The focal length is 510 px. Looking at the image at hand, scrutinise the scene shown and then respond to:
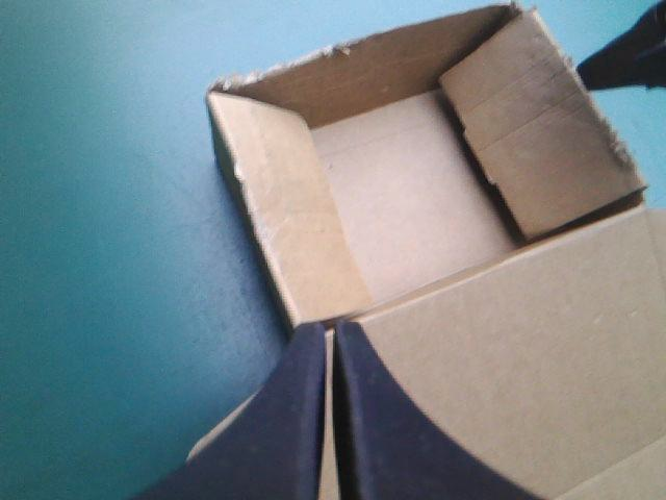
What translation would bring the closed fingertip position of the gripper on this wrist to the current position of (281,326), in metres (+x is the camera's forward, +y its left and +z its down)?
(0.297, 0.040, 0.052)

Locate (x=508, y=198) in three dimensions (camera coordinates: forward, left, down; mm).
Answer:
(443, -154, -22)

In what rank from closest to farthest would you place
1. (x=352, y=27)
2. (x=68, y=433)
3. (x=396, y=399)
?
1. (x=396, y=399)
2. (x=68, y=433)
3. (x=352, y=27)

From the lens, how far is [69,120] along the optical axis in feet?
1.481

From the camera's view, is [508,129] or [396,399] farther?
[508,129]

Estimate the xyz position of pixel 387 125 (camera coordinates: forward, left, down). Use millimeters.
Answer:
(481, -55, -92)

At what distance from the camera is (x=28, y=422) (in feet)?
1.221

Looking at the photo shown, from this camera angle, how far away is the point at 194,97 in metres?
0.475

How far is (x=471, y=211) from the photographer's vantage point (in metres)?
0.464

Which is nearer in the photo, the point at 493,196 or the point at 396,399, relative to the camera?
the point at 396,399

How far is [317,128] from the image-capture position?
0.469 meters

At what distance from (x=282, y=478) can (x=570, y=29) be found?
61.3 centimetres

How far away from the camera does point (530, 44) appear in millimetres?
391

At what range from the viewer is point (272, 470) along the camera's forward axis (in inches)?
2.50

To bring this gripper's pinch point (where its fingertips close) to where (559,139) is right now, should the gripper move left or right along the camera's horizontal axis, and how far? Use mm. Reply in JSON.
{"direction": "right", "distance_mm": 173}

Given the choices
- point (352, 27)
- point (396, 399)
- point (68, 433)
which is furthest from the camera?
point (352, 27)

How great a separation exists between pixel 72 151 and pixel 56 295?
124mm

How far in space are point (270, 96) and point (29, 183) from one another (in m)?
0.223

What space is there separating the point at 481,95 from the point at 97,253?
34.2 cm

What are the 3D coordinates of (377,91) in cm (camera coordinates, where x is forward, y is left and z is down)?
(44.1, -4.1, -11.4)

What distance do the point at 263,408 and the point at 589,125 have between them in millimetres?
366

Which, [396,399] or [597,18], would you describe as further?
[597,18]

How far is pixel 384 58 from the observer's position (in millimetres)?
384

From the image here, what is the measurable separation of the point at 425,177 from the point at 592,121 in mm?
143

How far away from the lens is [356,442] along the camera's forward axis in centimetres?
7.3

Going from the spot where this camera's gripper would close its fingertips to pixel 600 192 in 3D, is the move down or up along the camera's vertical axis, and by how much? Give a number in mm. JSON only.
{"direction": "up", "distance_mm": 55}

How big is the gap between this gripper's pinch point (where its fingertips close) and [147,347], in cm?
31.9
